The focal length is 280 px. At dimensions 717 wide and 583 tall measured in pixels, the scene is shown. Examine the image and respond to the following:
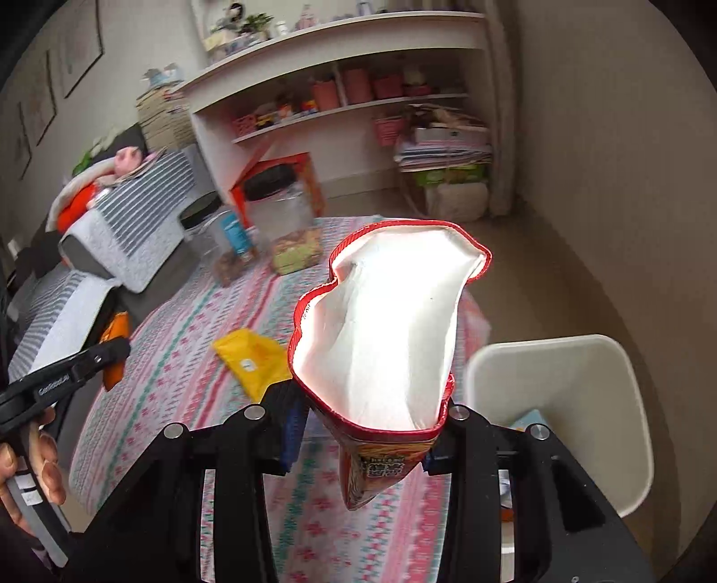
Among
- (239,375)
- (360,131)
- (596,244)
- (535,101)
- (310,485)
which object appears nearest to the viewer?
(310,485)

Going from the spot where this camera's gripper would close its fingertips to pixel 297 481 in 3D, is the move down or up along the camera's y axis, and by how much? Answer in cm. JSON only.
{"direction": "down", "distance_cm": 14.9}

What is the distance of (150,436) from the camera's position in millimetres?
269

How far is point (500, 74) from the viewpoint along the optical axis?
0.545m

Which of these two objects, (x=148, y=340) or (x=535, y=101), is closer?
(x=148, y=340)

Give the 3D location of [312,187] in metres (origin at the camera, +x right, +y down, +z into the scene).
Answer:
(-0.207, -0.454, 1.121)

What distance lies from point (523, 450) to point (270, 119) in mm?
1218

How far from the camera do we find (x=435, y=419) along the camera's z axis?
0.071 metres

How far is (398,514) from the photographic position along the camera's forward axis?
18.2 centimetres

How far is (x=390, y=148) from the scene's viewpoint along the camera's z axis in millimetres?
1140

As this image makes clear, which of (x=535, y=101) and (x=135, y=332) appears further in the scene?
(x=535, y=101)

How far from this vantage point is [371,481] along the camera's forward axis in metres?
0.082

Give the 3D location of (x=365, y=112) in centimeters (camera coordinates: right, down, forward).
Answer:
(2.3, -79.2, 102.7)

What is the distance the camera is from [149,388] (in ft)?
1.092

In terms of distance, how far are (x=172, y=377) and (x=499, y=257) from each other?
87.3 cm

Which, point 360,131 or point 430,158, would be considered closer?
point 430,158

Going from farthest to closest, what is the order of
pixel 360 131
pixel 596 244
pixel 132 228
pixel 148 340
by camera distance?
pixel 360 131 → pixel 132 228 → pixel 596 244 → pixel 148 340

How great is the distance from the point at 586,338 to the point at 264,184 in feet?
1.581

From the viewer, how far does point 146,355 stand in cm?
39.2

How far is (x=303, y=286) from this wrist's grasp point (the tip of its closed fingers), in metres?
0.315

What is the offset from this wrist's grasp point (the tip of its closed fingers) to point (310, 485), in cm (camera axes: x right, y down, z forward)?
(-4.9, 14.9, 8.7)

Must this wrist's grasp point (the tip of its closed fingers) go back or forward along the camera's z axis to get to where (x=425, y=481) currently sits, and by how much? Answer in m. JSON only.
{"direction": "forward", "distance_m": 0.068}

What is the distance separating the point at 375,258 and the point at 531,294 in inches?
27.83

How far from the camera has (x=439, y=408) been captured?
0.239 ft

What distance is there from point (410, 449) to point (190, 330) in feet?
1.532

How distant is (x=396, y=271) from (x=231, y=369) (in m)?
0.324

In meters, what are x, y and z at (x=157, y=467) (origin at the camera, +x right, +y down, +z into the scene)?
(-0.055, 0.047, 0.048)
